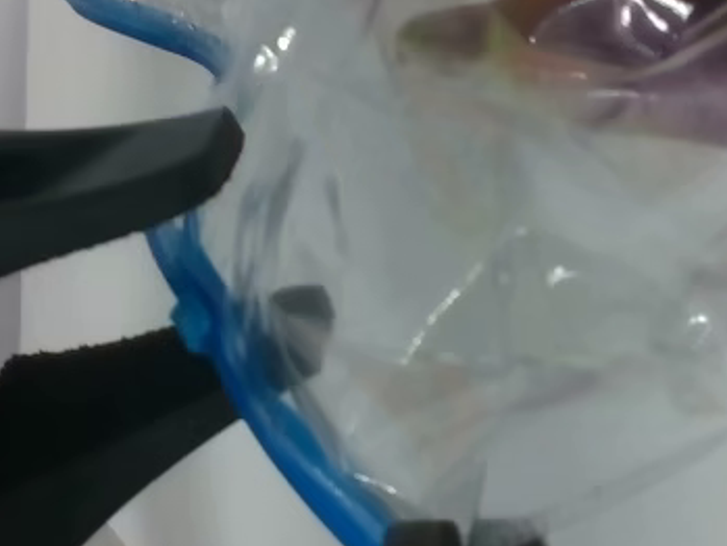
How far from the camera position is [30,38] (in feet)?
2.362

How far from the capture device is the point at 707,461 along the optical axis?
0.946 ft

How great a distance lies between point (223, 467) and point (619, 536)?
0.227m

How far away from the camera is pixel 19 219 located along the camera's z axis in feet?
0.549

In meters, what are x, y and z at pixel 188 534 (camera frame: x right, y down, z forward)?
(-0.074, 0.111, 0.535)

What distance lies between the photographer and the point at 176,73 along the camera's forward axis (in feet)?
1.797

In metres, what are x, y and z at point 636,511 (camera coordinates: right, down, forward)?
(0.068, 0.059, 0.309)

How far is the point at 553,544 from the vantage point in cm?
33.5

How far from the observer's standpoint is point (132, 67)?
59.1 cm

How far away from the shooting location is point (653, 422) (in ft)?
0.956

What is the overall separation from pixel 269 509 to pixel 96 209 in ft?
1.038

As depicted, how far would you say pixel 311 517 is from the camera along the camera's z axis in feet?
1.469

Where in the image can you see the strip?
[278, 432]
